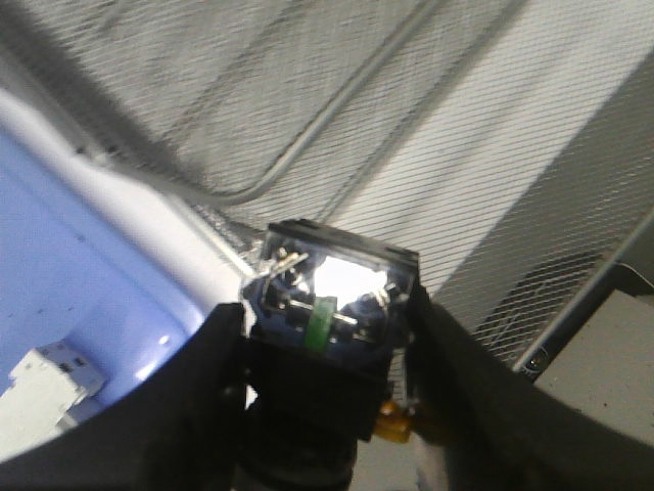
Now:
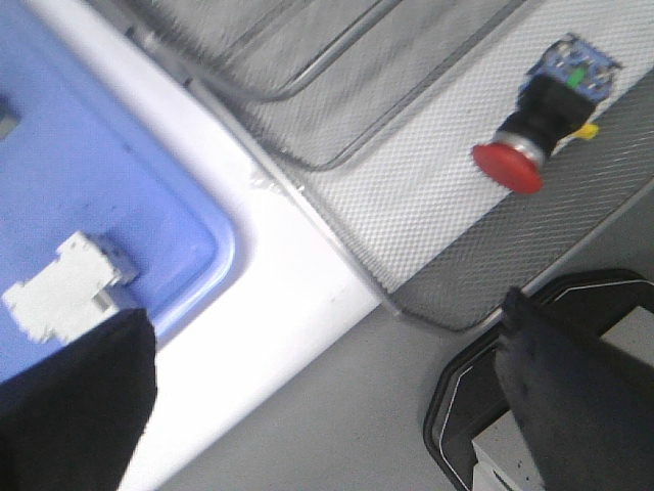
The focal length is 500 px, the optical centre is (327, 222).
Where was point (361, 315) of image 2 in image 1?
hidden
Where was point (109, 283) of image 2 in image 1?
[74, 404]
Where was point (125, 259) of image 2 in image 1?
[88, 365]
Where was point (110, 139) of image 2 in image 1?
[58, 233]
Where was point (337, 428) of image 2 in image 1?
hidden
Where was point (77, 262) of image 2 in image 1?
[34, 385]
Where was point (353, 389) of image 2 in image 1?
hidden
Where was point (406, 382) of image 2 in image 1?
hidden
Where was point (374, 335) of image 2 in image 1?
hidden
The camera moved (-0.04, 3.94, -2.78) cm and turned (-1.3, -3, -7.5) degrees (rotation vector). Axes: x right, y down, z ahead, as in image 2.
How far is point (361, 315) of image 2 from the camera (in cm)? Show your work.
Match in image 1: hidden, so can't triangulate
Depth ~ 36.8 cm
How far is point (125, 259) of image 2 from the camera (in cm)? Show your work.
Match in image 1: (88, 365)
Lens distortion: small
Without the rotation = (88, 365) rotated by (1.3, 3, 7.5) degrees = (105, 320)
Shift in y = 320 - 259 = 61 px
Pixels from centre = 320 - 222 = 98 px
Depth = (focal length * move down - pixels from centre * move ahead) / shift = (500 * 3.94 - 98 * (-2.78)) / 61 = (1970 - (-272.44)) / 61 = 2242.44 / 61 = 36.8 cm
